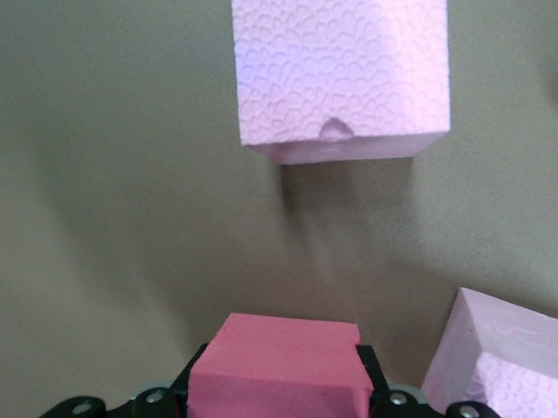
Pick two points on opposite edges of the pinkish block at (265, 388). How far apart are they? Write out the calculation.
Physical size ≈ 5.6 cm
Edge pixels: (189, 386), (372, 391)
Apparent size = √((372 − 189)² + (391 − 386)²) = 183 px
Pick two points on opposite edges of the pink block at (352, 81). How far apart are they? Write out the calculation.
Physical size ≈ 5.9 cm
Edge pixels: (237, 81), (448, 81)
Apparent size = 448 − 237 = 211 px
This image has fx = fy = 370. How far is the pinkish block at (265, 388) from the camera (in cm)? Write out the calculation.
Depth = focal length × physical size / apparent size = 370 × 5.6 / 183 = 11.3 cm
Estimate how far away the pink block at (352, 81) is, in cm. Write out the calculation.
Depth = focal length × physical size / apparent size = 370 × 5.9 / 211 = 10.3 cm
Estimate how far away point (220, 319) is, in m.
0.182
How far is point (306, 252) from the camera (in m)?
0.173
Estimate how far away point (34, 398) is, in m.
0.199
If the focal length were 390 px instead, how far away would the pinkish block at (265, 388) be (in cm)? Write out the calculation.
Depth = focal length × physical size / apparent size = 390 × 5.6 / 183 = 11.9 cm
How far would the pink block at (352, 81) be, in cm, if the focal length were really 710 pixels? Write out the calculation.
Depth = focal length × physical size / apparent size = 710 × 5.9 / 211 = 19.9 cm
